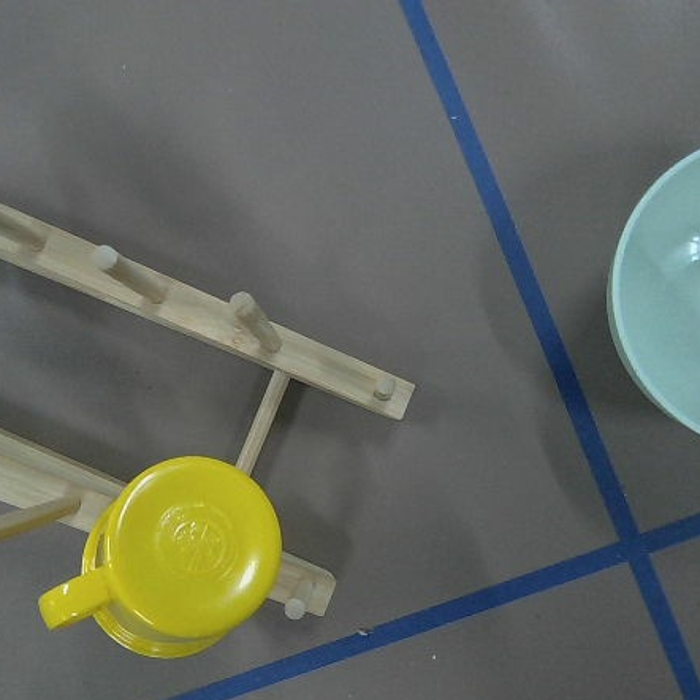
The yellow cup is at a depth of 268 millimeters.
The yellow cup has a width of 64 millimeters.
